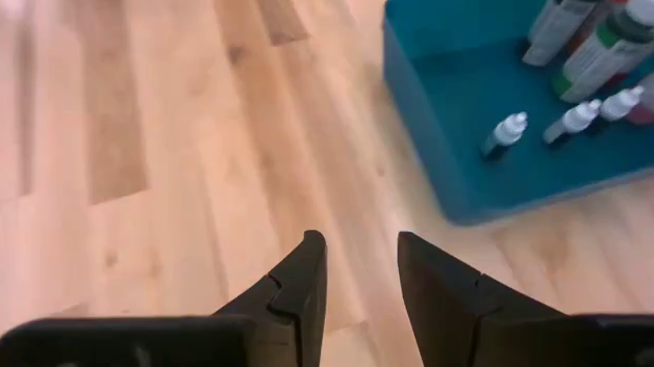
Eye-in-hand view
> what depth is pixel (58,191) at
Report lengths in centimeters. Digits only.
27.0
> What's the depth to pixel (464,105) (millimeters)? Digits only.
301
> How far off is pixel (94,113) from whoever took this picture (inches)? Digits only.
11.9
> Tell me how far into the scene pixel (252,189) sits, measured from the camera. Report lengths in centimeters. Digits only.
27.0
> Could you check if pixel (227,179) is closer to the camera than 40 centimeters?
Yes
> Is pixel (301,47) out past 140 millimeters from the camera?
Yes
